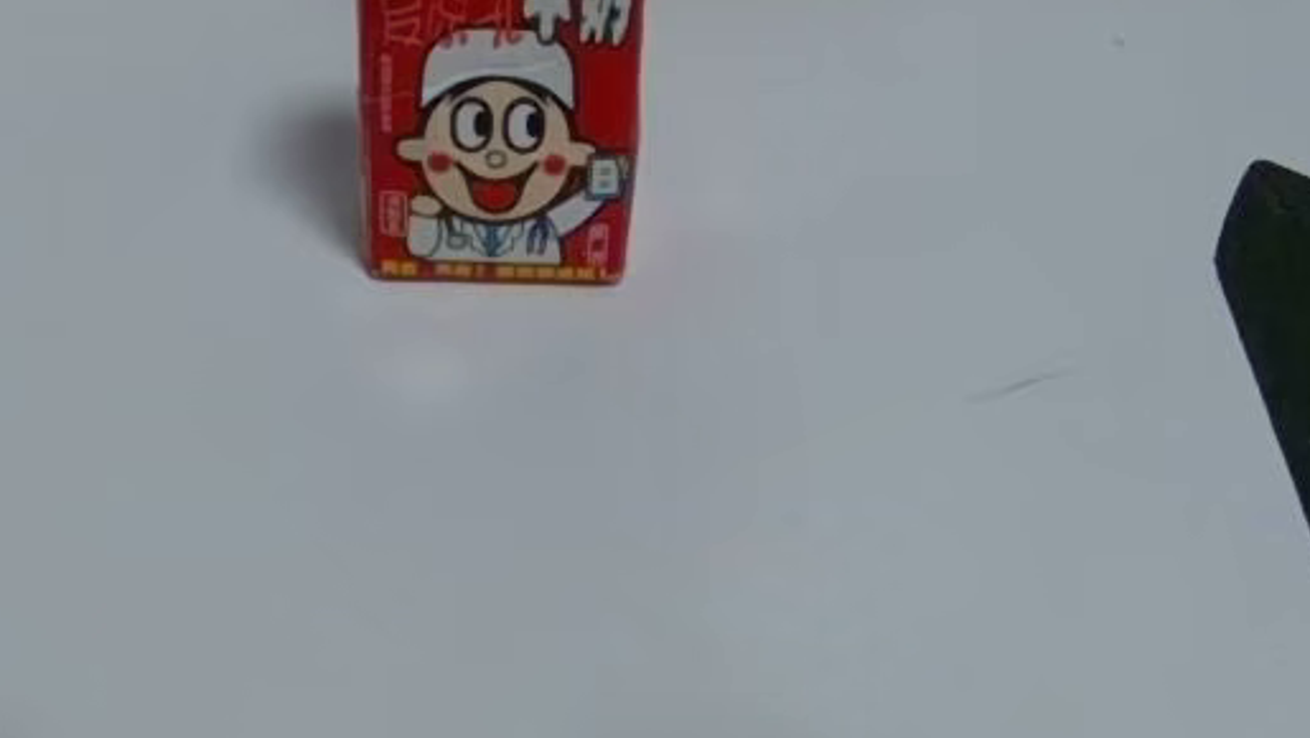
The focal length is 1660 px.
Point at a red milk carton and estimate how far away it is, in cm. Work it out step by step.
Position in the image: (504, 29)
Opposite edges: (359, 26), (644, 31)
Apparent span = √((644 - 359)² + (31 - 26)²) = 285 px
Real span ≈ 4.9 cm
Depth = focal length × real span / apparent span = 1660 × 4.9 / 285 = 28.5 cm
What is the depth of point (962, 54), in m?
0.391
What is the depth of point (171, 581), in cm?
25.9
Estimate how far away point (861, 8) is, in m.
0.408
